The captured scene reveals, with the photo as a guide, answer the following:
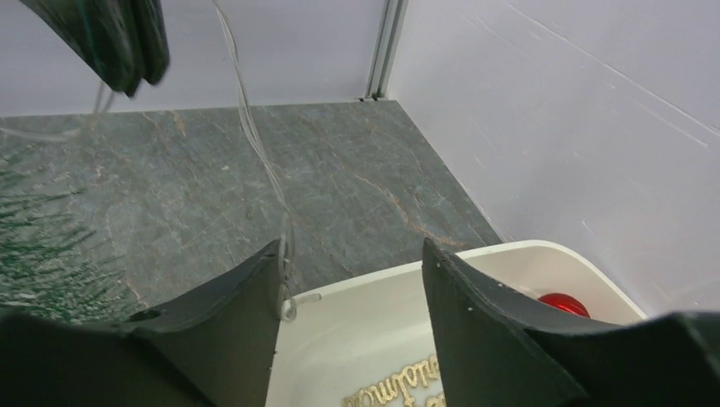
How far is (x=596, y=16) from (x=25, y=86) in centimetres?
73.5

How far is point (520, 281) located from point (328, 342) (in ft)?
0.737

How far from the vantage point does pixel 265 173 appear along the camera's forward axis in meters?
0.499

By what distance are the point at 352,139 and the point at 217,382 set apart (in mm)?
532

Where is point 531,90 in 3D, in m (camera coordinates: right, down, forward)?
(0.200, -0.132, 0.419)

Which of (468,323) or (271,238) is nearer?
(468,323)

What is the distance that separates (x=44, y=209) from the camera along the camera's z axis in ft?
1.313

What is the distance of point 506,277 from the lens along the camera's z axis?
39.7cm

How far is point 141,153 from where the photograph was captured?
487 millimetres

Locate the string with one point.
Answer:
(255, 144)

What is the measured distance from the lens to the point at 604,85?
345 millimetres

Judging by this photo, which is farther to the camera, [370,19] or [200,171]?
[370,19]

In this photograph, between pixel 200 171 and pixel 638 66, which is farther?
pixel 200 171

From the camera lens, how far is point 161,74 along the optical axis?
0.111 m

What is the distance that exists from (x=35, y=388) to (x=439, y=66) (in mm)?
600

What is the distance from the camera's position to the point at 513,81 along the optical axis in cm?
44.2

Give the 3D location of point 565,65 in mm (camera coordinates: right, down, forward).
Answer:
(215, -145, 378)

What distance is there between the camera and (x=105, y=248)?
1.245 ft
